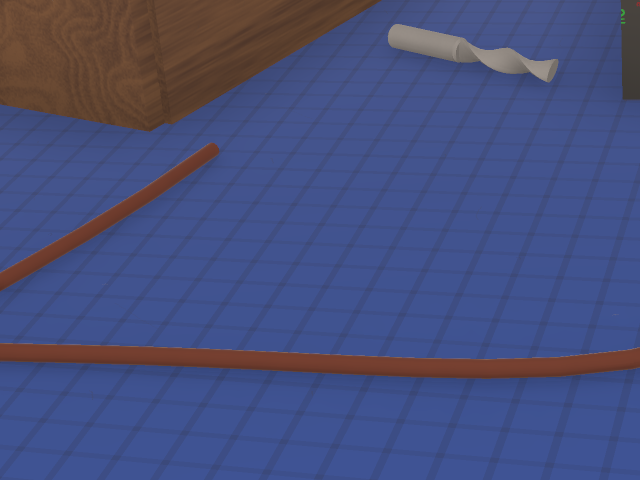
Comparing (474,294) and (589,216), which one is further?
(589,216)

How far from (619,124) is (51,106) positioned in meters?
0.211

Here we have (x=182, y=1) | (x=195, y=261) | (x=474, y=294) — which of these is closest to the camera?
(x=474, y=294)

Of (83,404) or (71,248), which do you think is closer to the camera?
(83,404)

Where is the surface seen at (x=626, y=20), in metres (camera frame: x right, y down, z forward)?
(0.105, -0.075, 0.570)

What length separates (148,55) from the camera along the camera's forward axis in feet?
1.946

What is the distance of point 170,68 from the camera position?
59.9cm

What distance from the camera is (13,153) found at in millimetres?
596

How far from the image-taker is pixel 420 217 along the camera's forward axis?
51.7cm

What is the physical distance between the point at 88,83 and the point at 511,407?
0.254 m

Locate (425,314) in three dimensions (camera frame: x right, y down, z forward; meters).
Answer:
(0.029, 0.021, 0.462)

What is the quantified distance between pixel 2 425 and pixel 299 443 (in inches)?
3.14

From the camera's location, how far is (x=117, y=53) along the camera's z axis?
594 millimetres

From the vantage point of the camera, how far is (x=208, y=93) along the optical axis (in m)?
0.620

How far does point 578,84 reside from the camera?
1.976 feet

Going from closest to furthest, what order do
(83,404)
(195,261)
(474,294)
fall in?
(83,404) → (474,294) → (195,261)

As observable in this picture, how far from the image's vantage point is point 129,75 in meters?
0.595

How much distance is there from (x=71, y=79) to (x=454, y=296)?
20.7 centimetres

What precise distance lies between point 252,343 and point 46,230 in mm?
109

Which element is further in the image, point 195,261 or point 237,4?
point 237,4

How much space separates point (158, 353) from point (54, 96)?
0.202 meters

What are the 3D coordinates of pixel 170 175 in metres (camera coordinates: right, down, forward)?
(-0.049, -0.021, 0.553)

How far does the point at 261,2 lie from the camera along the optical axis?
0.638 meters
